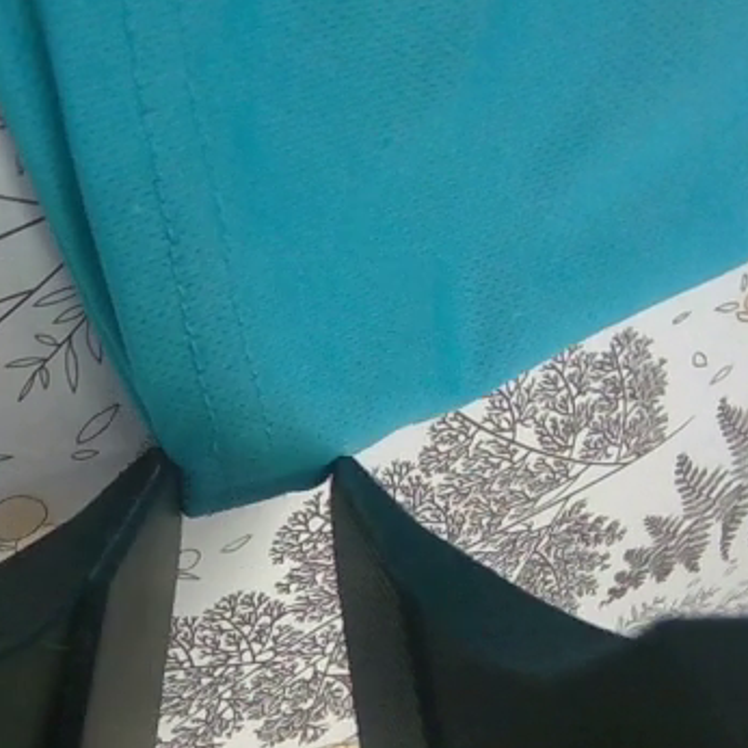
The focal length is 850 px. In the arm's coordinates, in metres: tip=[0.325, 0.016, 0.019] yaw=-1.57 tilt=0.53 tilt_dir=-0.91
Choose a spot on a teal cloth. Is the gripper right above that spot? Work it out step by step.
Teal cloth: at (377, 117)
Spot straight below the gripper: (242, 460)
Gap right in the picture ≈ 0.024 m
Gap up in the picture ≈ 0.058 m
Picture right, in the arm's axes = (cos(yaw), sin(yaw)) = (cos(-1.57), sin(-1.57)) = (0.001, -1.000)
Picture up, in the arm's axes = (-sin(yaw), cos(yaw)) = (1.000, 0.001)
Move = gap right × picture right + gap up × picture up = 0.024 × (0.001, -1.000) + 0.058 × (1.000, 0.001) = (0.058, -0.024) m
Target = tip + move = (0.325, 0.016) + (0.058, -0.024) = (0.383, -0.008) m
Distance to move = √(0.058² + (-0.024)²) = 0.063 m
Lined up (within 0.02 m)? 0.063 ≥ 0.02, so no
